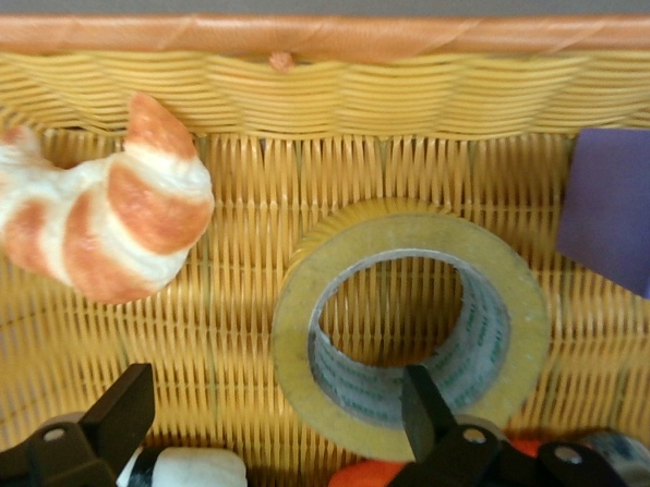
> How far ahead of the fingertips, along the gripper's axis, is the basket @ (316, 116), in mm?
30 millimeters
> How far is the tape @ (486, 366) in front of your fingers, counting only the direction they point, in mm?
21 millimeters
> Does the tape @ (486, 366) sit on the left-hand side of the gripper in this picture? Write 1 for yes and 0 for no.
0
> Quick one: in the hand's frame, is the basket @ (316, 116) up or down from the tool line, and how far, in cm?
up: 11.0 centimeters
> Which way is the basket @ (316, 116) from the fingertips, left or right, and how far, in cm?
right: 1.6 centimeters
